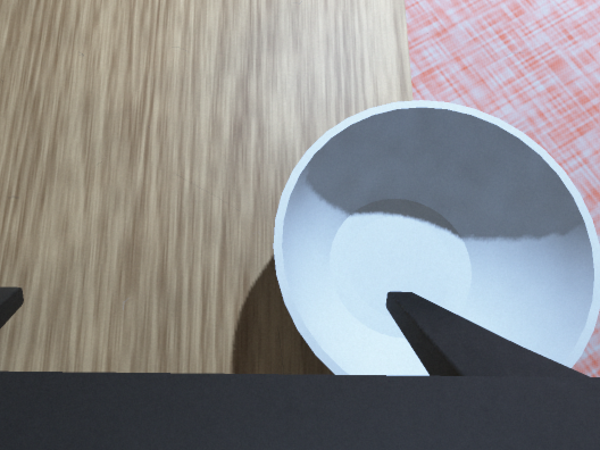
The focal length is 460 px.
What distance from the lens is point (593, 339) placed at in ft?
0.705

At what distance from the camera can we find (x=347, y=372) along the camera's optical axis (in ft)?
0.511

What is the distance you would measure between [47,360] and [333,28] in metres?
0.206

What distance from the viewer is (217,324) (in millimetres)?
193

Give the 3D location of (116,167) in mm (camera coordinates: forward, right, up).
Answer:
(205, -85, 27)

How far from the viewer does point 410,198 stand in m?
0.214

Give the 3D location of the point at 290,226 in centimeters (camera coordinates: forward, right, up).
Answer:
(17.7, -0.4, -0.1)

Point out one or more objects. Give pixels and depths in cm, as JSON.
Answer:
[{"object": "bowl", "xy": [434, 236], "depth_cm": 21.2}]

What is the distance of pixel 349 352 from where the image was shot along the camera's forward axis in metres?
0.178

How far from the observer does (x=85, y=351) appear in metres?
0.182

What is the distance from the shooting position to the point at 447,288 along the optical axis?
207 millimetres

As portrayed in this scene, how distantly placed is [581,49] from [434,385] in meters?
0.258

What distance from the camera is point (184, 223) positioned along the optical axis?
0.202 m
